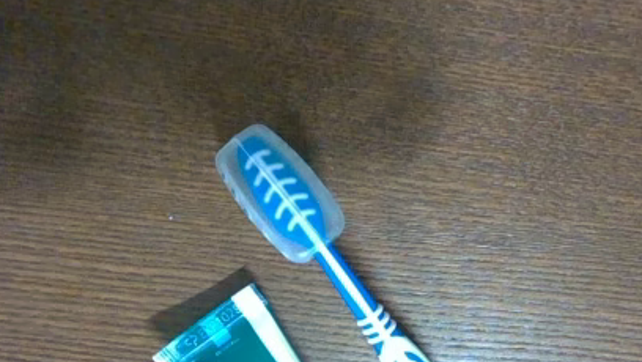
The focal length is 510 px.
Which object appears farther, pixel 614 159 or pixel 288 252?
pixel 614 159

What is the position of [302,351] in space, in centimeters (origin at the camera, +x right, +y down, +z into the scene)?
(-0.5, 5.2, 15.3)

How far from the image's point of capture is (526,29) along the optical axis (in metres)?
0.150

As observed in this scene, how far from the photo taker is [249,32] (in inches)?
5.80

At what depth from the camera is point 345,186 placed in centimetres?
15.1

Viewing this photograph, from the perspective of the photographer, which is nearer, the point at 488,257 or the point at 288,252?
the point at 288,252

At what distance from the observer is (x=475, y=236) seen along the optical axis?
153 mm

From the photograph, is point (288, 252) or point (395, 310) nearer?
point (288, 252)

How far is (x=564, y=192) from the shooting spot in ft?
0.502

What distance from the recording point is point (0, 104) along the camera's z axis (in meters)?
0.146

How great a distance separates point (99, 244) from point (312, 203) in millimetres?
66

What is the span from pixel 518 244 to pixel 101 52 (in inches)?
5.24

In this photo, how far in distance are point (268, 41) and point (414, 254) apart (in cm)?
7.5

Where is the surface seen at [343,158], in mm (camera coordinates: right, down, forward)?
(7, -6, 150)

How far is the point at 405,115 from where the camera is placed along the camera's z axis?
0.150 metres

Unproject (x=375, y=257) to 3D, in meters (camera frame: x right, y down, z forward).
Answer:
(0.017, 0.023, 0.152)

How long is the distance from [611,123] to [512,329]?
71 millimetres

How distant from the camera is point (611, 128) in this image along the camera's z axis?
0.152 metres

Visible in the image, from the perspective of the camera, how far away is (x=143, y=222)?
15.0 centimetres

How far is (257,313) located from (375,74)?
0.077 meters

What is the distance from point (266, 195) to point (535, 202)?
0.083 metres
